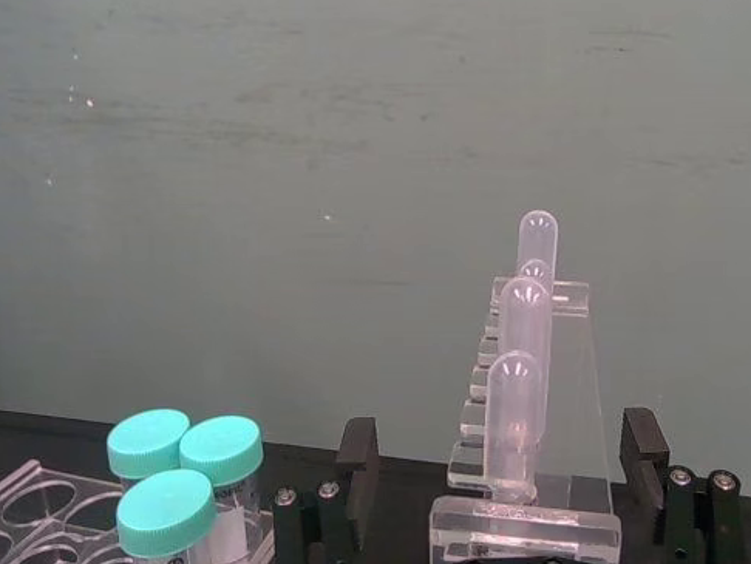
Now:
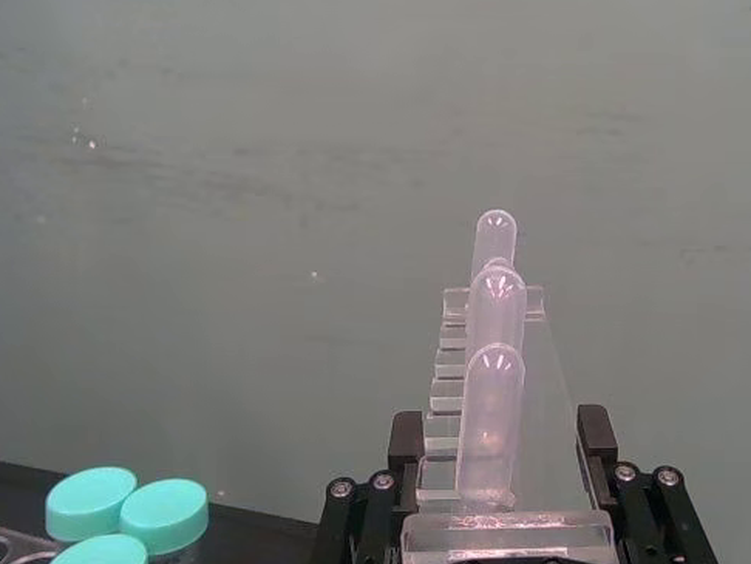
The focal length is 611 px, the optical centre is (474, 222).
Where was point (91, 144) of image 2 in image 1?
[89, 102]
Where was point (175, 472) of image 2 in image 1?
[210, 416]
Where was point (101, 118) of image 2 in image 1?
[95, 74]
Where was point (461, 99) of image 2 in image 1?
[462, 27]
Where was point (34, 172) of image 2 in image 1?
[35, 134]
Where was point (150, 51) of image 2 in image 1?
[137, 0]
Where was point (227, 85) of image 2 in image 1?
[221, 30]
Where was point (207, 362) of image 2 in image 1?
[230, 310]
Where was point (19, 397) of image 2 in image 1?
[51, 357]
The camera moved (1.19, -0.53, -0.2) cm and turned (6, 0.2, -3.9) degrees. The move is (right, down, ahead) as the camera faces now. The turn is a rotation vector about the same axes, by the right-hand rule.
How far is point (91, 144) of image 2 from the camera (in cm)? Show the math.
Same point in image 1: (89, 102)
Lens distortion: small
Without the rotation = (89, 102) rotated by (-6, -0.2, 3.9) degrees = (99, 142)
Parallax in x = 99 - 91 = 8 px, too small to triangulate
Depth ~ 80.0 cm
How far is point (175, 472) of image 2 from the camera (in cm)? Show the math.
Same point in image 1: (210, 416)
Lens distortion: small
Without the rotation = (210, 416) rotated by (-6, -0.2, 3.9) degrees = (182, 470)
Parallax in x = 182 - 175 = 7 px, too small to triangulate
Depth ~ 88.7 cm
